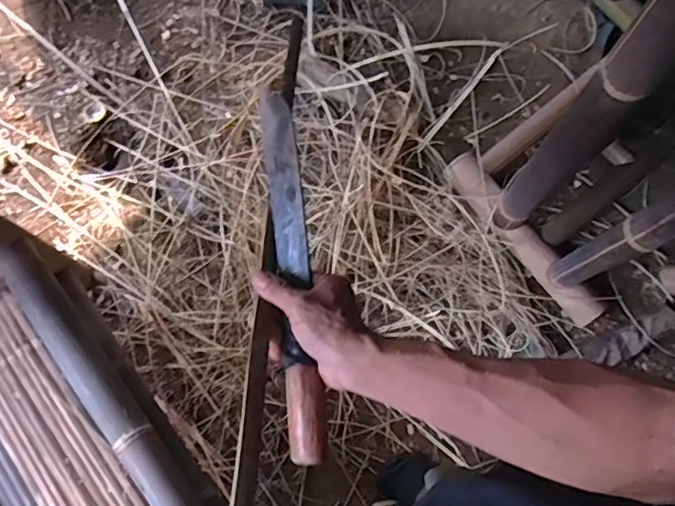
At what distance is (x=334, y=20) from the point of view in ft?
4.817

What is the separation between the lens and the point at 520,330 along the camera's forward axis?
4.155ft

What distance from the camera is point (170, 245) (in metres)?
1.366

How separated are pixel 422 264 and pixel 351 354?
2.909ft

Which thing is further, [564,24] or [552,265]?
[564,24]

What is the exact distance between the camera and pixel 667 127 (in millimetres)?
1347

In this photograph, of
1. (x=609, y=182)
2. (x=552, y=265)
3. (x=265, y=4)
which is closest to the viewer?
(x=552, y=265)

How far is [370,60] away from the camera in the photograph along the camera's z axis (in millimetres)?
1460

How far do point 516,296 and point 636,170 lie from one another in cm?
43.7

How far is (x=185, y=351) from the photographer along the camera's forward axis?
1.291 m

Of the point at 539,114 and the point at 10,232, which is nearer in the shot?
the point at 10,232

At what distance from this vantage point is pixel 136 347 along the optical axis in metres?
1.299

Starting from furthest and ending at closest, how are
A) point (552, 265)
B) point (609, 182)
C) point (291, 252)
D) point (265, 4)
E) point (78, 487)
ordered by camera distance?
point (265, 4)
point (609, 182)
point (552, 265)
point (78, 487)
point (291, 252)

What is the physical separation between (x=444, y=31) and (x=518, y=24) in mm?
188

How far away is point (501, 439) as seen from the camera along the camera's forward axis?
0.414 meters

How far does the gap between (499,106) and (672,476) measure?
1242mm

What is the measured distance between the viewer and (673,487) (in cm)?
36.1

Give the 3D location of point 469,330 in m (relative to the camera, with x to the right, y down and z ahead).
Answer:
(0.298, 0.176, 1.302)

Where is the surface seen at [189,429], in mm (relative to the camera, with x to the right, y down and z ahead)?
(-327, 389, 1266)

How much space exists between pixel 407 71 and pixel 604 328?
773 mm

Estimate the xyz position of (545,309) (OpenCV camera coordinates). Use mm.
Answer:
(467, 126, 1290)

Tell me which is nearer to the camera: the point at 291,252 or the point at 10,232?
the point at 291,252

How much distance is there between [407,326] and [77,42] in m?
1.126
